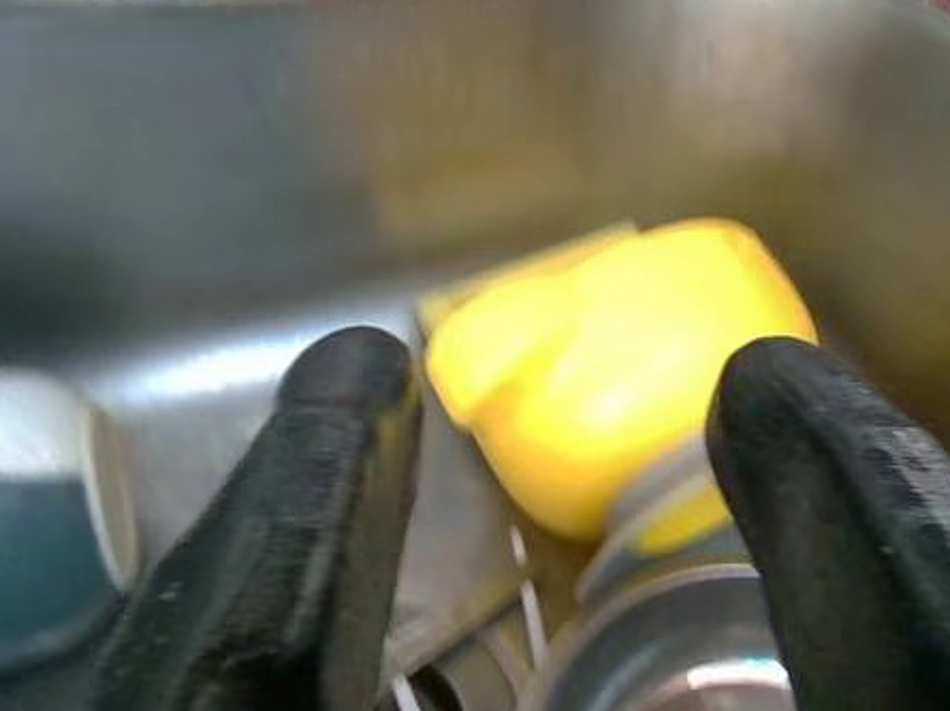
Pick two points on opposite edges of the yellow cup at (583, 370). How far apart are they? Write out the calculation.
Physical size: about 9.9 cm
Edges: (480, 449), (758, 240)
Apparent size = sqrt((758 - 480)^2 + (449 - 240)^2) = 348 px
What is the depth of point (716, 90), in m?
0.296
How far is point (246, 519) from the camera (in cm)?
6.4
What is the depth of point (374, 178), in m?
0.287
